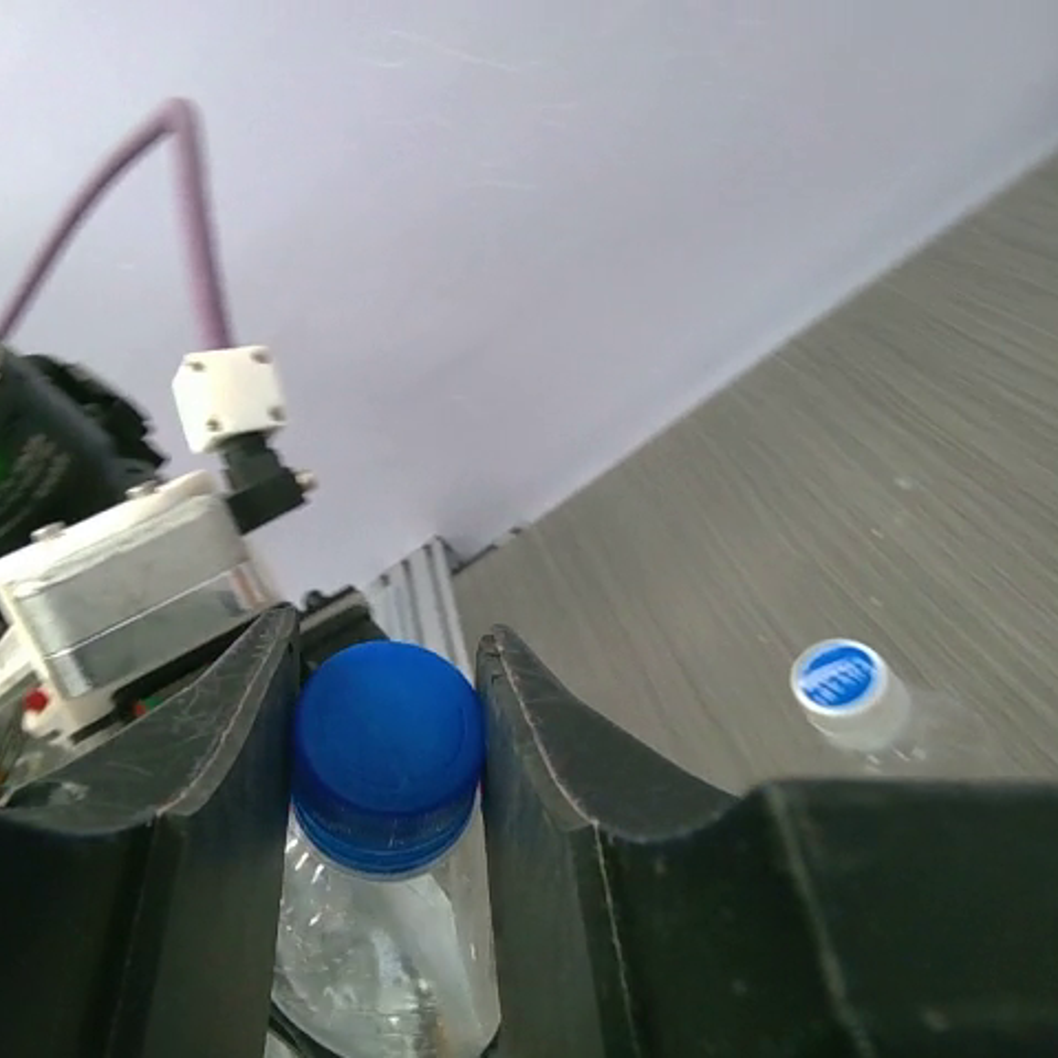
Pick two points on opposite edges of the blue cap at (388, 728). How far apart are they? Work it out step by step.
Actual size ≈ 3.4 cm
Edge pixels: (384, 876), (391, 642)
Size in pixels = √((391 - 384)² + (876 - 642)²) = 234 px
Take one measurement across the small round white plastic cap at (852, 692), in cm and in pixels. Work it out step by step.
Actual size ≈ 3.0 cm
Edge pixels: (818, 727), (883, 662)
Size in pixels = √((883 - 818)² + (727 - 662)²) = 92 px
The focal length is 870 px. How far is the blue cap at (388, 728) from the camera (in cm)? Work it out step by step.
Depth = focal length × actual size / size in pixels = 870 × 3.4 / 234 = 12.6 cm
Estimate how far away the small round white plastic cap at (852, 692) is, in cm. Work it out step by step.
Depth = focal length × actual size / size in pixels = 870 × 3.0 / 92 = 28.4 cm
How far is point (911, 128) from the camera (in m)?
0.728
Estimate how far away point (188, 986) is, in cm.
7.4
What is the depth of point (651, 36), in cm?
67.4
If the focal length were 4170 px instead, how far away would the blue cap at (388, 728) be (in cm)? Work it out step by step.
Depth = focal length × actual size / size in pixels = 4170 × 3.4 / 234 = 60.6 cm
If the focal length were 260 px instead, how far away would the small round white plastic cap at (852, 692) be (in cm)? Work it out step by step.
Depth = focal length × actual size / size in pixels = 260 × 3.0 / 92 = 8.5 cm
